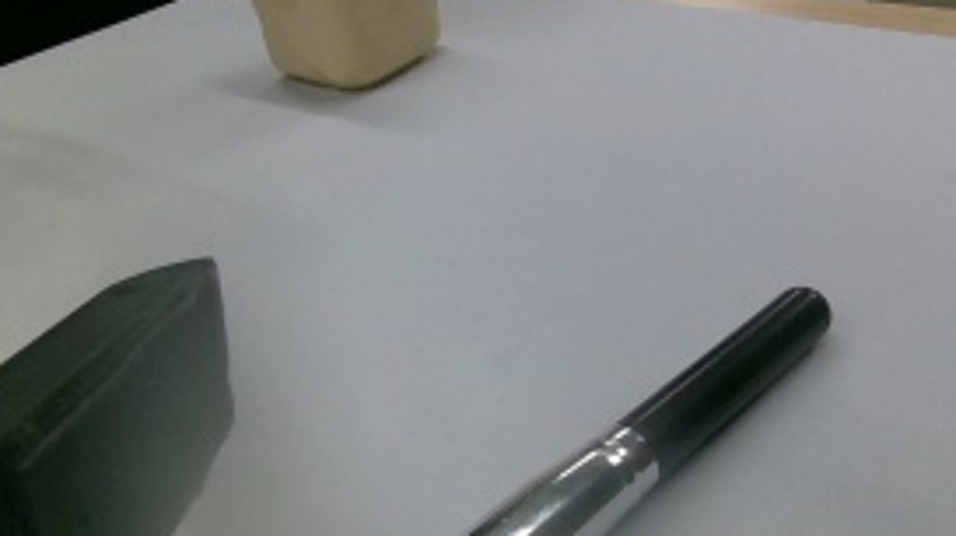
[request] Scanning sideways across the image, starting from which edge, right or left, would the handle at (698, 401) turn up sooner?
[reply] right
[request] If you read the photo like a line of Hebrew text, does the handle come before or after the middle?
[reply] before
